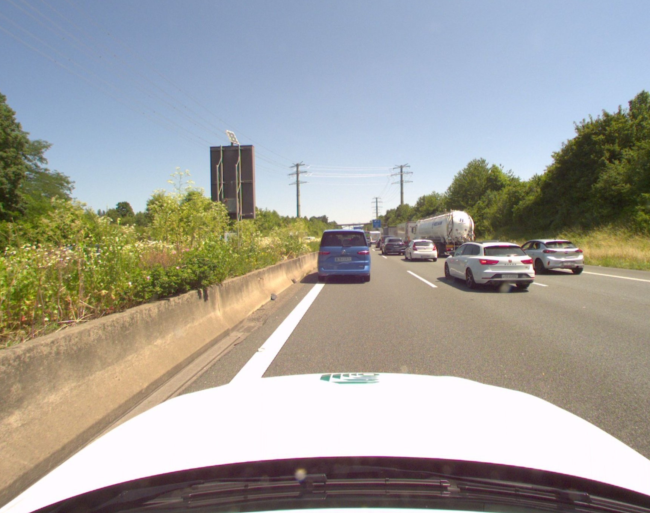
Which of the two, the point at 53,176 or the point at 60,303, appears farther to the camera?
the point at 53,176

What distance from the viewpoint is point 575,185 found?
31.7m

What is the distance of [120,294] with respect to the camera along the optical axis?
412cm

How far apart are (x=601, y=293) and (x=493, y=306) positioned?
151 inches

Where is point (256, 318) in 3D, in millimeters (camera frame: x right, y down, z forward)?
(-1337, 1199, 7457)

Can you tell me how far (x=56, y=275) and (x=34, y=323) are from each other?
58 cm

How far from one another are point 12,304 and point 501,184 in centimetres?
6629

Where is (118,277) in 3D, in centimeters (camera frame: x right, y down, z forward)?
(-217, 21, 401)

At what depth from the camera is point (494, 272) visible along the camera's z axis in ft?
32.0

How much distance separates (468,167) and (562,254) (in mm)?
56668

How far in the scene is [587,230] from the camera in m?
28.6

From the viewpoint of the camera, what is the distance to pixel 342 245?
1244cm

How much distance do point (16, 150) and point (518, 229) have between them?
6375 centimetres

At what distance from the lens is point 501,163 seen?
6353 cm

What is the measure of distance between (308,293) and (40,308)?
7074 mm

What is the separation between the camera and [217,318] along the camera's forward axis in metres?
6.10

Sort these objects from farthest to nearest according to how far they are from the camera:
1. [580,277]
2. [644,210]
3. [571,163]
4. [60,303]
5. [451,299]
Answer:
[571,163] → [644,210] → [580,277] → [451,299] → [60,303]

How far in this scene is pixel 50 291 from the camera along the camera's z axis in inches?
150

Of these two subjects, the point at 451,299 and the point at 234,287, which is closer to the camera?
the point at 234,287

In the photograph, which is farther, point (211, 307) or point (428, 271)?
point (428, 271)

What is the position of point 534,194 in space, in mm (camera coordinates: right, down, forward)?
(23900, -6972, 39660)

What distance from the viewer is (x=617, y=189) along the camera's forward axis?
27.4 m

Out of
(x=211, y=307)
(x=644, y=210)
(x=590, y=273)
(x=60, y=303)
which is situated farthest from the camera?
(x=644, y=210)
